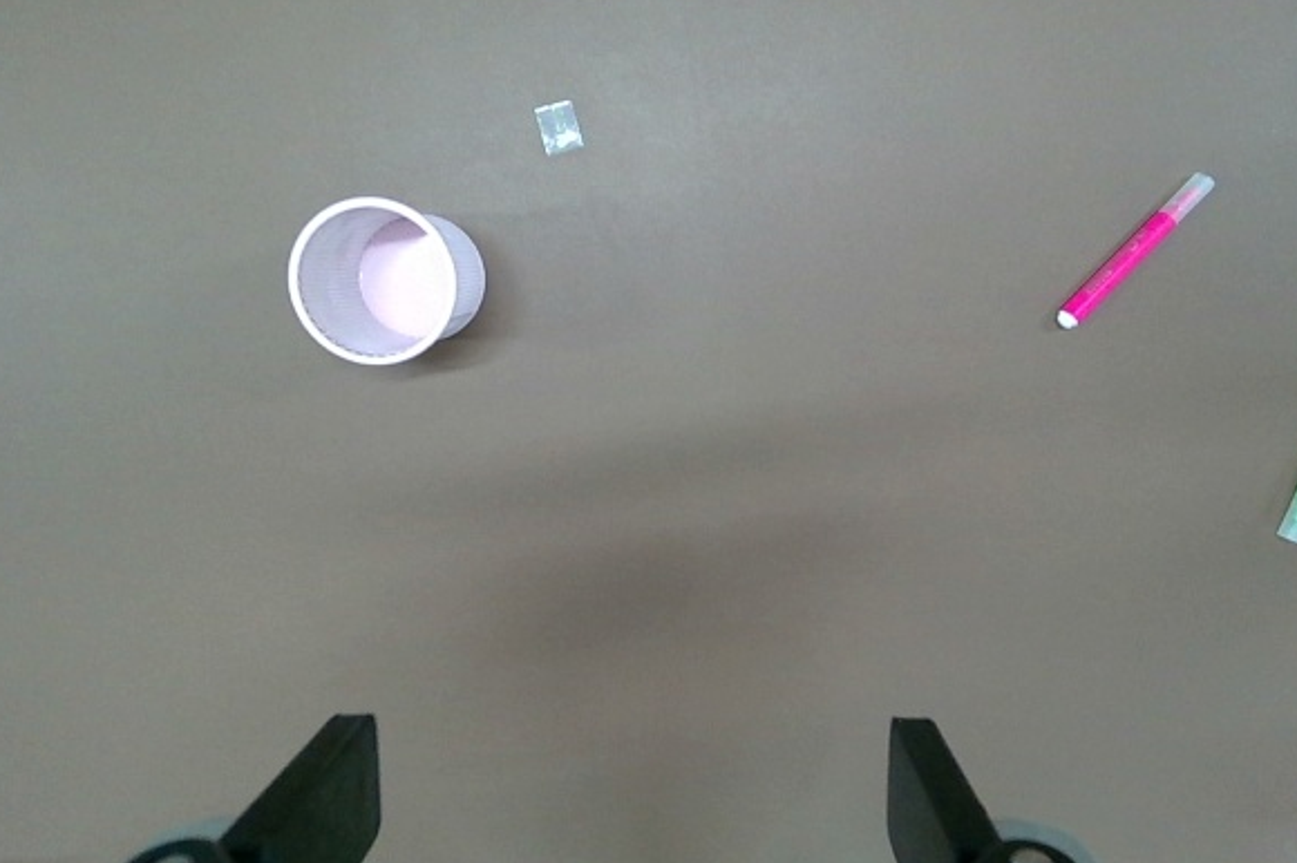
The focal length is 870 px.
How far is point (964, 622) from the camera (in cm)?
61.7
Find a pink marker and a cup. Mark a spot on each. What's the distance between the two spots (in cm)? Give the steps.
Pink marker: pixel (1159, 226), depth ≈ 56.9 cm
Cup: pixel (383, 276), depth ≈ 55.3 cm
Offset across the image ≈ 50.8 cm
Depth offset = 56.9 - 55.3 = 1.6 cm
Straight-line distance = √(offset across the image² + depth offset²) = √(50.8² + 1.6²) = 50.8 cm
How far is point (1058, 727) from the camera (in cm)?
63.3
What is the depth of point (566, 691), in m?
0.612
